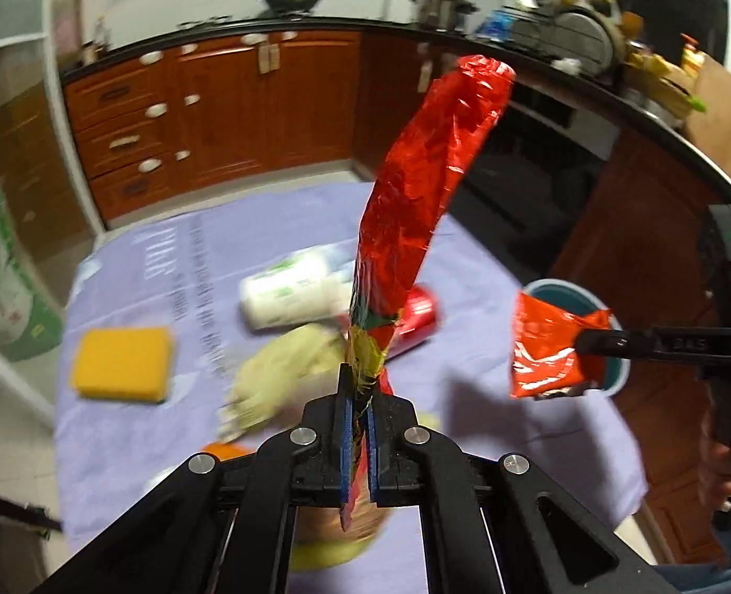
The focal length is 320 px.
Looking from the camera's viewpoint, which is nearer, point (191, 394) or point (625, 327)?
point (191, 394)

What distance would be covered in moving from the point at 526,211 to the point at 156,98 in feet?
4.314

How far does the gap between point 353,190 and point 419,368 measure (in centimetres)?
34.1

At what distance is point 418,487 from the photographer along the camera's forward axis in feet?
0.210

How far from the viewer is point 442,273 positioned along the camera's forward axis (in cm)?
42.2

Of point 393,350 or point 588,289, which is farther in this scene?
point 588,289

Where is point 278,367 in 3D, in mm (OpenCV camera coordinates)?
(-72, 59, 256)

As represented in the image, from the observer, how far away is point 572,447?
0.267m

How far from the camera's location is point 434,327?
0.319 meters

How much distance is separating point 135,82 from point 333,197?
3.360 feet

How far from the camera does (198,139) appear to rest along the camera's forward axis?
3.509 ft

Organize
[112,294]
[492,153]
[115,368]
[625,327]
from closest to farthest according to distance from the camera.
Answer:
[115,368]
[112,294]
[625,327]
[492,153]

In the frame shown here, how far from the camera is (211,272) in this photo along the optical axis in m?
0.375

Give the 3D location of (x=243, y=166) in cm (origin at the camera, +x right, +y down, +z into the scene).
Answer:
(-53.9, -58.0, 127.0)

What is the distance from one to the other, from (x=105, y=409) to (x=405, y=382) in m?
0.315

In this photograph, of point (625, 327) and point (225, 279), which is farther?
point (625, 327)

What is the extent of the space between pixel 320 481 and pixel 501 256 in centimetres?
93.7

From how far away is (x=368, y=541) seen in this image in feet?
0.647

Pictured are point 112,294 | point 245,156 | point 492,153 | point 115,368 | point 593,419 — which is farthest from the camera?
point 245,156

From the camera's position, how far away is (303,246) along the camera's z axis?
42.5cm

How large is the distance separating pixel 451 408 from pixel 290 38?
1336mm

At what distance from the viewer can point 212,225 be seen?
0.438m

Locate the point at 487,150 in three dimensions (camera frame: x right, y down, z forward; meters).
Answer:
(0.347, -0.412, 0.797)
